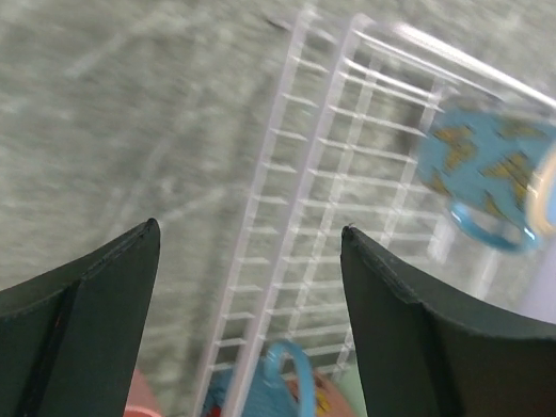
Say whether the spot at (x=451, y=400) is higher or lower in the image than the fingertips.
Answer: Lower.
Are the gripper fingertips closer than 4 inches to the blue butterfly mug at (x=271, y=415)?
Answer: No.
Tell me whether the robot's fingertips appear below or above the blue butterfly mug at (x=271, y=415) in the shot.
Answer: Above.
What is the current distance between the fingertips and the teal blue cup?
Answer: 10 inches.
